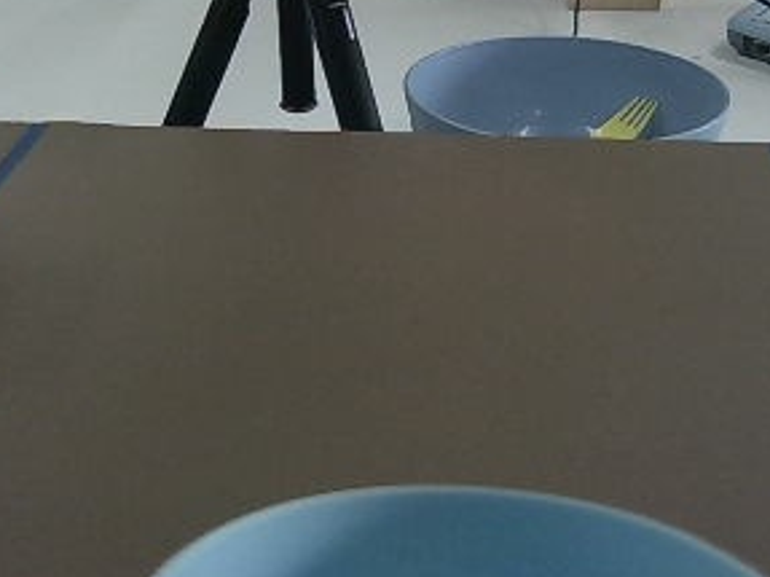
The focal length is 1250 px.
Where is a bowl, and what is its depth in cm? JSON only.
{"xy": [559, 87], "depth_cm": 84.1}
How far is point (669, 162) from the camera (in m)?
0.639
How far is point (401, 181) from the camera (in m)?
0.620
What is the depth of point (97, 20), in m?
1.219
